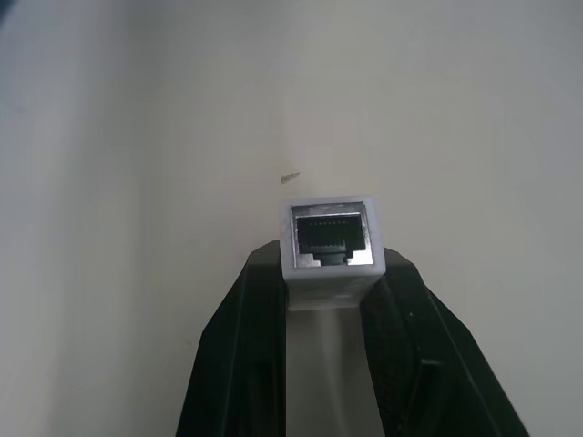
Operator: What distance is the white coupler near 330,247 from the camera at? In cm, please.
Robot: Around 7.6 cm.
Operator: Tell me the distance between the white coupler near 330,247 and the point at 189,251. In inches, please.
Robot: I get 2.0 in.
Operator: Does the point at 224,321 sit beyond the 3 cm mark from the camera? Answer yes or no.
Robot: yes
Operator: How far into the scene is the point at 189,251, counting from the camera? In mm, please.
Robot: Somewhere near 107 mm.
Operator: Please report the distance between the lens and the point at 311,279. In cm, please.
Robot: Approximately 7.4 cm.
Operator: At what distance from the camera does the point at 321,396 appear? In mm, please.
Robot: About 88 mm.
